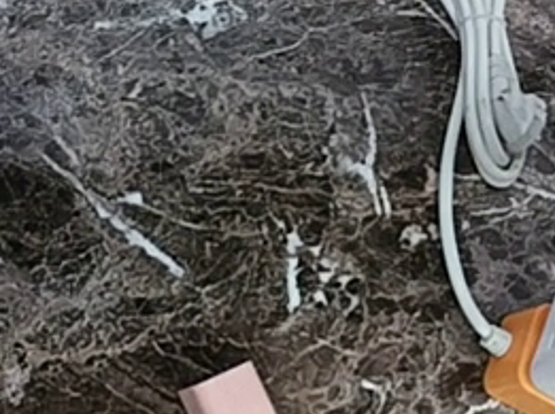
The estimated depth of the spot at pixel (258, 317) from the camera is 33.5cm.
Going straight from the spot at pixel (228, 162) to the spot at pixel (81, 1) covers 11.4cm.
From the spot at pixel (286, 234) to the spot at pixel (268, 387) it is 7.4cm.
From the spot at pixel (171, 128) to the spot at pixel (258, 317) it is 10.0cm.
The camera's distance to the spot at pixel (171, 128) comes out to 35.0cm.
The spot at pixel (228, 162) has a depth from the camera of 35.5cm.
